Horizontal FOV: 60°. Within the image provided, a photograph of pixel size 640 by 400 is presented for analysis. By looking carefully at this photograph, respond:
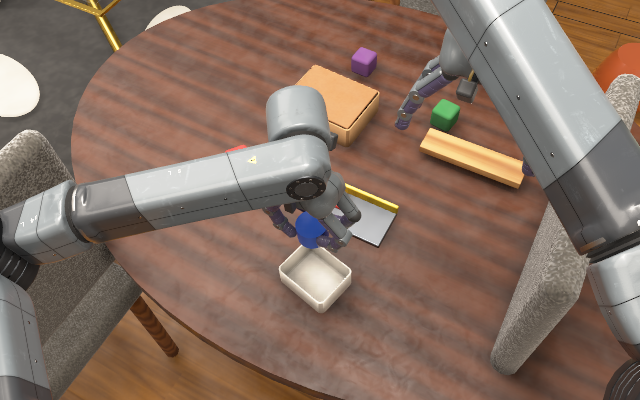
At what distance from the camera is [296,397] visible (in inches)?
65.41

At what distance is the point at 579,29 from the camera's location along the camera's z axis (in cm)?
254.9

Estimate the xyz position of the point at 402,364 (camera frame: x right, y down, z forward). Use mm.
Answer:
(144, 287, 961)

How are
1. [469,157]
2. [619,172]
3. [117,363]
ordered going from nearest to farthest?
[619,172] → [469,157] → [117,363]

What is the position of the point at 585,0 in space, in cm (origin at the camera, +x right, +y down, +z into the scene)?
(128.3, -96.4, 266.5)

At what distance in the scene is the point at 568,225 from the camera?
0.44 metres

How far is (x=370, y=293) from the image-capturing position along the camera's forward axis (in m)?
1.04

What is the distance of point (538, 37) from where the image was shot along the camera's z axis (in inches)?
17.39

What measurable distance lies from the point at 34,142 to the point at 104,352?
3.563 ft

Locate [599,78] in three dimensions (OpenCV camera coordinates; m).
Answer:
(1.116, -0.485, 2.203)

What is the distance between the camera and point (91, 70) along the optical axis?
2474 mm

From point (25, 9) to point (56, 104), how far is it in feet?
2.42

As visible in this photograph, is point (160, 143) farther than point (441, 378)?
Yes

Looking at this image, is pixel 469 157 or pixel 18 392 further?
pixel 469 157

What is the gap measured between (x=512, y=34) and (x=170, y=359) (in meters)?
1.57

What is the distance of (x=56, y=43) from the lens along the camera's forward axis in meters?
2.59

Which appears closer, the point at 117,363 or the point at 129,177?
the point at 129,177

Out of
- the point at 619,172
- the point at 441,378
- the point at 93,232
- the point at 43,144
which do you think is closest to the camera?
the point at 619,172

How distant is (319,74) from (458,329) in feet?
2.12

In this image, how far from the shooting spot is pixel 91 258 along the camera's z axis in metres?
1.10

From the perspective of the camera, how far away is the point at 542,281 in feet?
2.36

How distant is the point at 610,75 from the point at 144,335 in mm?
1971

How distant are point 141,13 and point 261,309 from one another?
2143 mm
